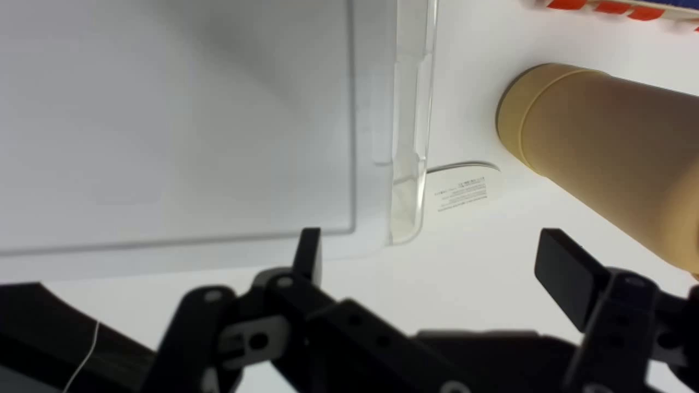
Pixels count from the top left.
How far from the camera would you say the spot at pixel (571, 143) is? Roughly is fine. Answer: 30 cm
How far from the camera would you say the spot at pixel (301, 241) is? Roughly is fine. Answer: 14 cm
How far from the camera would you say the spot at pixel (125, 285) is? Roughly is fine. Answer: 41 cm
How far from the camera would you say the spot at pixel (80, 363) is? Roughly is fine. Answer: 126 cm
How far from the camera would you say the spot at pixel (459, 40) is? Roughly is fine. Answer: 35 cm
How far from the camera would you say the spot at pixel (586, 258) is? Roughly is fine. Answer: 13 cm
